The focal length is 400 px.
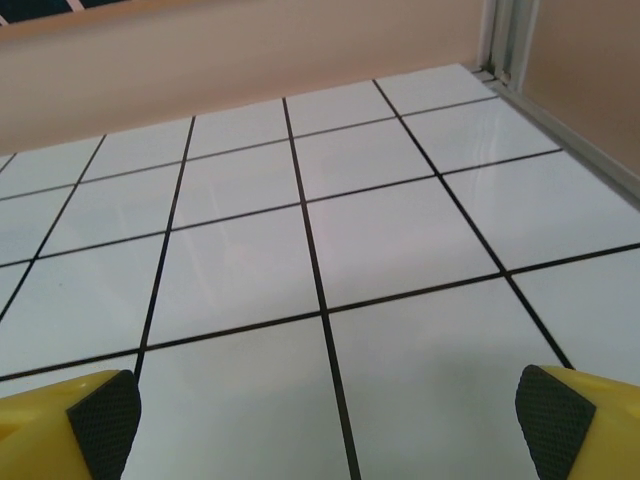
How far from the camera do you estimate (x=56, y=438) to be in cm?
6.7

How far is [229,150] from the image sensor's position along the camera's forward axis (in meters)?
0.362

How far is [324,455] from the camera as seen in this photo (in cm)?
16.0

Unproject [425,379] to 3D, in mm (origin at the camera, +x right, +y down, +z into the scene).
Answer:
(48, 61, 177)

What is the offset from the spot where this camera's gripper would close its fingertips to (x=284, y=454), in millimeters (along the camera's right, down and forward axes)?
(-17, 53, 69)

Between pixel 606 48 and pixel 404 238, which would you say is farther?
pixel 606 48

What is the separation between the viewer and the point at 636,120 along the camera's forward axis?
28.7 cm

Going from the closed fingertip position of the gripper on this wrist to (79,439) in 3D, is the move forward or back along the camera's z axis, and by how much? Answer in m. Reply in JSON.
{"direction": "back", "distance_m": 0.020}

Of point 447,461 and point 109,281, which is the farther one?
point 109,281

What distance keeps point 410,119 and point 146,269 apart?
0.254 metres

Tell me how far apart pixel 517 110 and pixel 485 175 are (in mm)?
107

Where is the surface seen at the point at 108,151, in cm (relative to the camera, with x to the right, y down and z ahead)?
(-21.4, -9.4, 39.7)

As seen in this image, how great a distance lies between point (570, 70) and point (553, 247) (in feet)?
0.760

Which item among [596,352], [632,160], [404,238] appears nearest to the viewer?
[596,352]

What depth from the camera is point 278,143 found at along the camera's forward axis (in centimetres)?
35.8

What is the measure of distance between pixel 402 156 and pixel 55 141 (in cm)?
39.4

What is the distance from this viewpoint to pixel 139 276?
0.835 feet

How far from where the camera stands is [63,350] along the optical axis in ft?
0.721

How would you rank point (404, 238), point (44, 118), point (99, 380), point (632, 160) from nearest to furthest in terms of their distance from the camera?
point (99, 380) → point (404, 238) → point (632, 160) → point (44, 118)

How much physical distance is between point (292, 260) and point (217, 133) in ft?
0.677

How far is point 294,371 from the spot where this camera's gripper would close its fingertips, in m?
0.101

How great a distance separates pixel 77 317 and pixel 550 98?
456mm

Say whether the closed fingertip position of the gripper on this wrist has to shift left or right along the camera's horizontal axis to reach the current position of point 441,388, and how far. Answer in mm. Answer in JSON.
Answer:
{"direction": "right", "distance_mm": 52}

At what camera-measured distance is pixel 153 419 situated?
0.182m

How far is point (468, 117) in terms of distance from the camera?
34.4 centimetres

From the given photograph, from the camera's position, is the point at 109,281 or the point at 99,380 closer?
the point at 99,380

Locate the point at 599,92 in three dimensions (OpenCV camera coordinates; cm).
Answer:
(23.2, -12.6, 32.4)
